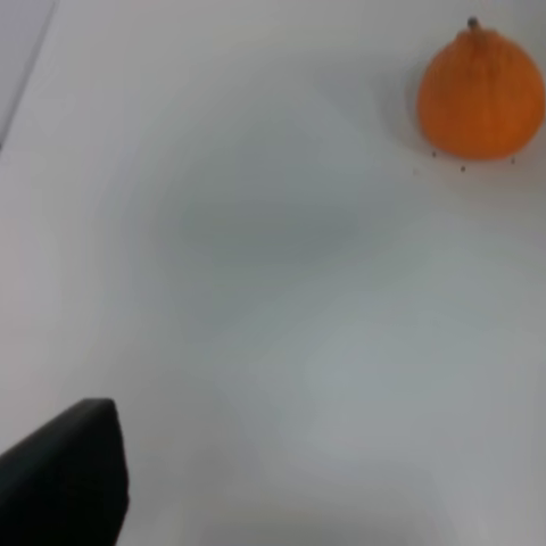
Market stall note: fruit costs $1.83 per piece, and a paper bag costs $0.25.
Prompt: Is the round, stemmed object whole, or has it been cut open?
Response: It looks whole, with no cut visible.

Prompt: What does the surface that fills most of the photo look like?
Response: Plain, smooth and whitish

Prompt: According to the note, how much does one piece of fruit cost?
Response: $1.83

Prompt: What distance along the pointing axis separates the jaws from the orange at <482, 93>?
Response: roughly 321 mm

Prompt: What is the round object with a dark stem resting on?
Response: It is resting on a pale, smooth surface.

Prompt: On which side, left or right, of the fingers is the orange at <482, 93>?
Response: right

